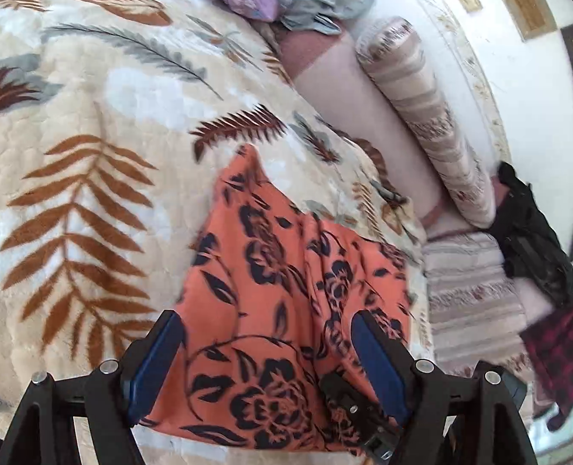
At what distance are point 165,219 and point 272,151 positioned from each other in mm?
202

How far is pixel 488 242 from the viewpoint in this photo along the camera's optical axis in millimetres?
750

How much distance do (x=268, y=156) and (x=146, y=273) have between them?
0.742 ft

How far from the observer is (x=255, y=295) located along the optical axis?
17.8 cm

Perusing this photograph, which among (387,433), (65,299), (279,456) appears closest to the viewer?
(65,299)

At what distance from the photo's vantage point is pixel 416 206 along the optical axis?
2.629 ft

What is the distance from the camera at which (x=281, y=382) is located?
160 mm

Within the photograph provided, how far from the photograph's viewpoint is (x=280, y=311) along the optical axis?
0.19m

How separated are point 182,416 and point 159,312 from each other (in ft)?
0.22

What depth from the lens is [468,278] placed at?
71.1 centimetres

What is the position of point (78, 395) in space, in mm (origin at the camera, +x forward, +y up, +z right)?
(49, -50, -63)

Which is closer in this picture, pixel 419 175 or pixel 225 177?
pixel 225 177

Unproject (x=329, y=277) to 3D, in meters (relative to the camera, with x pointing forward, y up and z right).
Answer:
(0.232, -0.040, 0.039)

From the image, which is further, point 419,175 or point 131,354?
point 419,175

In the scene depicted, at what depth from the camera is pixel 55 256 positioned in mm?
101

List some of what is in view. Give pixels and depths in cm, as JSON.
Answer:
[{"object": "orange garment", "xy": [274, 292], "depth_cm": 19.3}, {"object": "pink cushion", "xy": [351, 91], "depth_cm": 58.1}, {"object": "cream leaf-patterned blanket", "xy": [65, 130], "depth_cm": 12.3}]

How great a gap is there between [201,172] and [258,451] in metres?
0.25

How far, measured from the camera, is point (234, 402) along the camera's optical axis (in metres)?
0.13
